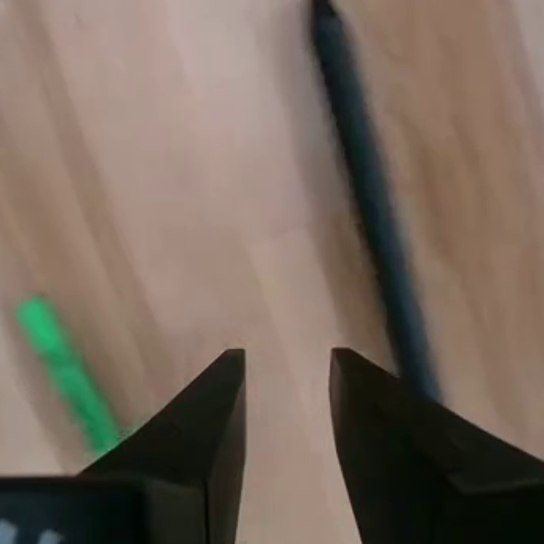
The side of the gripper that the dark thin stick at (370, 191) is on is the right.
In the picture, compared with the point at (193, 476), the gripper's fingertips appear higher.
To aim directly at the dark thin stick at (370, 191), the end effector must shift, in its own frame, up.
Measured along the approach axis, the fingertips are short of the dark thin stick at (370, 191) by 4 centimeters.
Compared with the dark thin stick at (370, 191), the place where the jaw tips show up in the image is lower.
